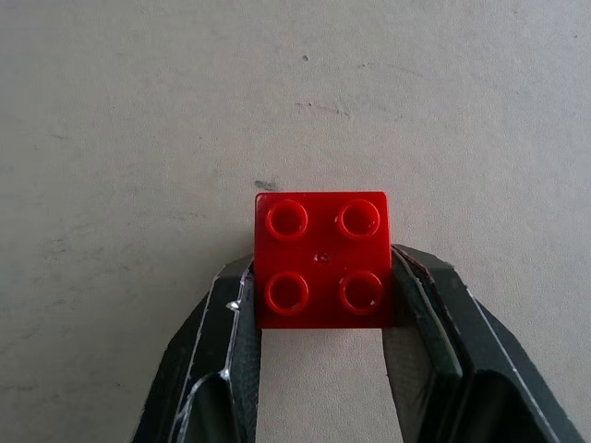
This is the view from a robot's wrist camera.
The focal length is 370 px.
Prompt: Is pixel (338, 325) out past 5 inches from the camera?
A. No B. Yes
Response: A

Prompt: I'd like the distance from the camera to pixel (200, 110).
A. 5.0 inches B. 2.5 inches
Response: A

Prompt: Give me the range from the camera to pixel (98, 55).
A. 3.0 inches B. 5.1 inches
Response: B

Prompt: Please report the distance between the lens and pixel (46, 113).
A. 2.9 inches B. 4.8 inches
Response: B

